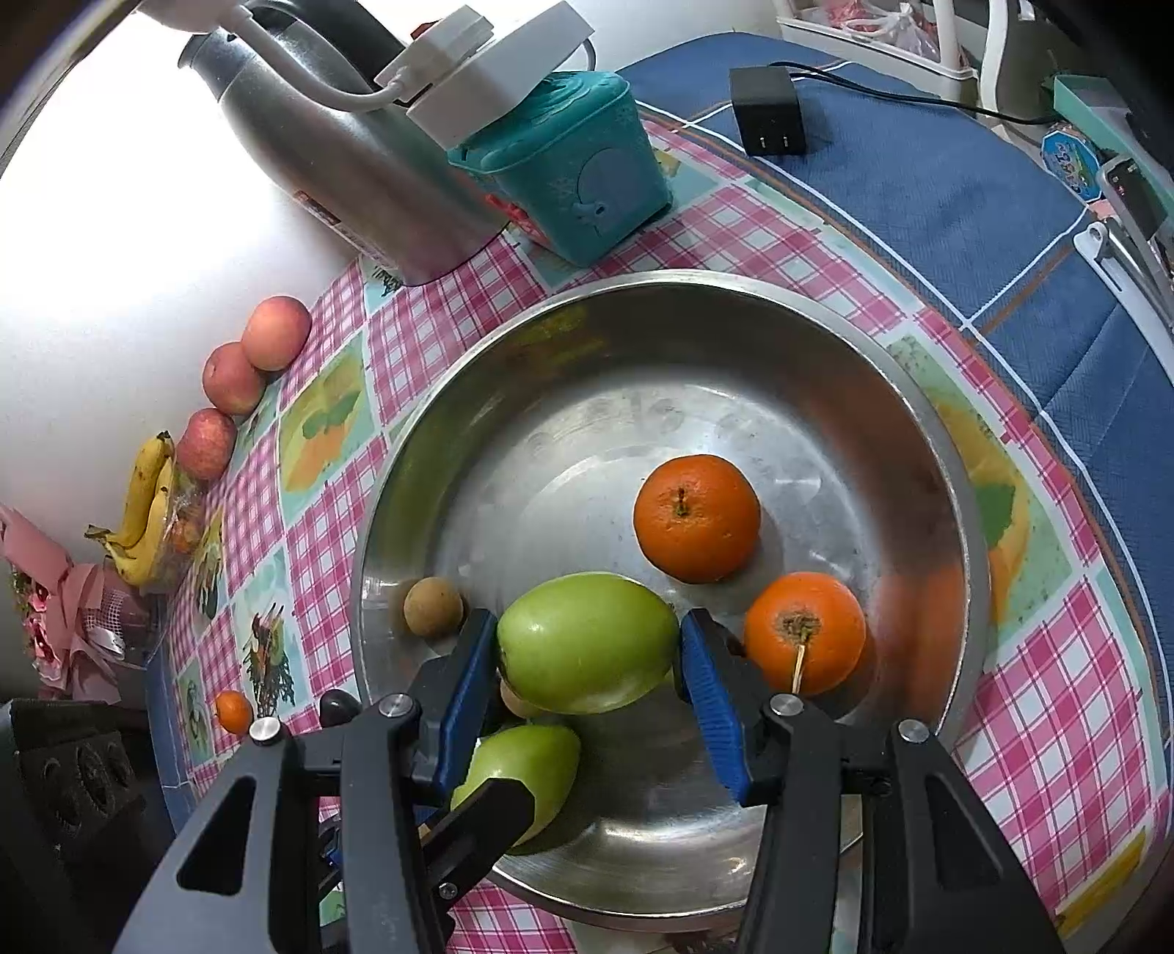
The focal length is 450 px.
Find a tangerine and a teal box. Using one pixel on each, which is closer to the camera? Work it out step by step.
Tangerine: at (695, 514), depth ~ 12.2 cm
Teal box: at (569, 164), depth ~ 15.1 cm
Depths: 12.2 < 15.1
Answer: tangerine
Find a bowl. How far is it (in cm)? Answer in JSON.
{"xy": [515, 472], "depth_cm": 19.3}
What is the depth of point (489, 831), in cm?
9.1
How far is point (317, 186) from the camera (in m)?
0.179
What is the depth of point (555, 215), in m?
0.173
